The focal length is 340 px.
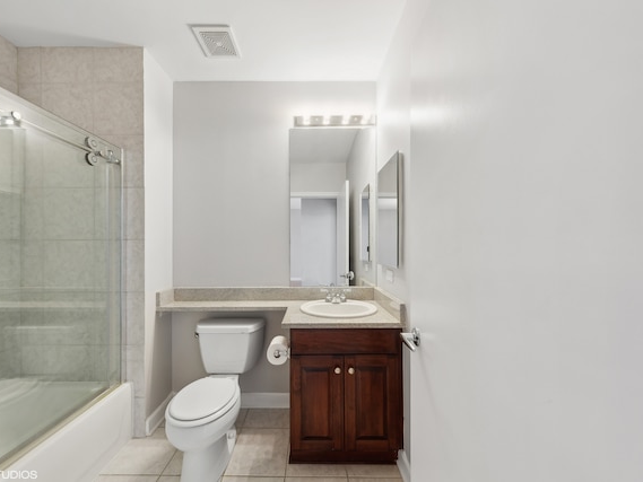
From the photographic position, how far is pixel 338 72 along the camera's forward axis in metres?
2.48

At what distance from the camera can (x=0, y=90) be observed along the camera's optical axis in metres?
1.34

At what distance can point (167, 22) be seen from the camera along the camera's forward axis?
75.4 inches

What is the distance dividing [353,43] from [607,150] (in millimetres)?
2069

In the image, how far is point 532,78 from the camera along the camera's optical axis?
525mm

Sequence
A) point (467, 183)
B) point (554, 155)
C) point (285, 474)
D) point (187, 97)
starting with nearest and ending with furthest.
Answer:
point (554, 155) < point (467, 183) < point (285, 474) < point (187, 97)

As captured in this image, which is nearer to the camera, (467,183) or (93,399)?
(467,183)

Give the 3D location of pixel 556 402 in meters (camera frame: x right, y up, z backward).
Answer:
(0.32, -0.22, -0.48)

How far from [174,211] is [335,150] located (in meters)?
1.32

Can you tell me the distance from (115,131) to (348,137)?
5.29ft

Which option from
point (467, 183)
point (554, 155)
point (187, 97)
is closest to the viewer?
point (554, 155)

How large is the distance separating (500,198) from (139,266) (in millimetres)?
2152

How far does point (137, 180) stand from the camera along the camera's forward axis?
2.15 m

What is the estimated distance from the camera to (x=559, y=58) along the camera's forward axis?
0.47 m

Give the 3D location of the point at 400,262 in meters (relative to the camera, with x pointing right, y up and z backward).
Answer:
(0.43, -0.12, -1.89)

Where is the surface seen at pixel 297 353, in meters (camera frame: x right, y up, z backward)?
(-0.14, -0.62, -1.88)

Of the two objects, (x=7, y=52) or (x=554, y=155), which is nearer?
(x=554, y=155)

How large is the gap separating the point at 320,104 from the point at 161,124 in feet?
3.86

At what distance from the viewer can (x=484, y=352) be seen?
66 centimetres

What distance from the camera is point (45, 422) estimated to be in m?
1.59

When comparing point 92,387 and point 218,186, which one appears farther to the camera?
point 218,186

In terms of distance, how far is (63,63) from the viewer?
7.04ft

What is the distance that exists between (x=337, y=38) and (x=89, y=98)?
162cm
